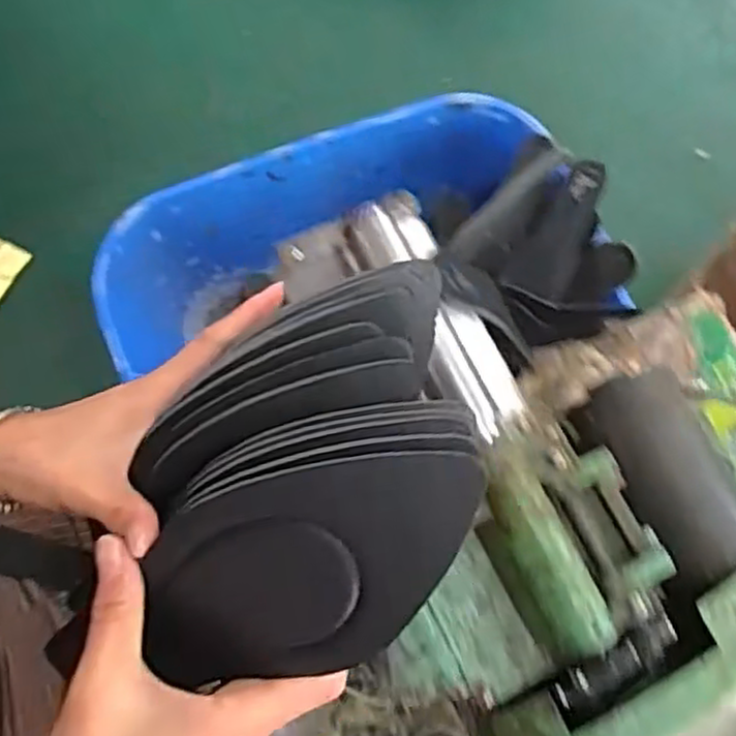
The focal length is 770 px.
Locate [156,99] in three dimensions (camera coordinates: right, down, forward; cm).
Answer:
(-47.4, -60.1, 172.8)

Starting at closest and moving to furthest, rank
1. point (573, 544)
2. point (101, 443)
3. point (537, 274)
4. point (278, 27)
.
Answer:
point (101, 443)
point (573, 544)
point (537, 274)
point (278, 27)

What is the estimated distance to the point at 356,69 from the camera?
5.831ft

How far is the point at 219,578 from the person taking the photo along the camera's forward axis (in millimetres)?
298

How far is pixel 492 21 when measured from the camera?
5.578 feet

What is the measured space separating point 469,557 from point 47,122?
4.906 ft

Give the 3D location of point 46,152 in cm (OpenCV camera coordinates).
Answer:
(-65.6, -43.9, 157.0)

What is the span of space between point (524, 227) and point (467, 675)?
0.586m

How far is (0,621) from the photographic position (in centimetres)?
48.1

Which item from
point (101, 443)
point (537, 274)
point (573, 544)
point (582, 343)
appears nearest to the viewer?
point (101, 443)

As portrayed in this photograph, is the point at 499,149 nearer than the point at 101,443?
No

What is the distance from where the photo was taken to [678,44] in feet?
5.413

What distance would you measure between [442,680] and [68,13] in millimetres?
1739

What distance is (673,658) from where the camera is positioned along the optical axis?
1.603 feet

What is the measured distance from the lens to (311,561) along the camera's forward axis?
0.286 m

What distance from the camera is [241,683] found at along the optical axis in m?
0.303

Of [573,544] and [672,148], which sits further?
[672,148]

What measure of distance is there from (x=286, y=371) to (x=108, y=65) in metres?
1.653

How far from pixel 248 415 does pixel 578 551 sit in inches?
10.37

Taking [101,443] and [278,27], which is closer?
[101,443]

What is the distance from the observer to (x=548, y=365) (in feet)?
2.521

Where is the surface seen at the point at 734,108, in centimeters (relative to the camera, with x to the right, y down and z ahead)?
(76.6, -54.4, 161.2)

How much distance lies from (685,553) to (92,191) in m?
1.407
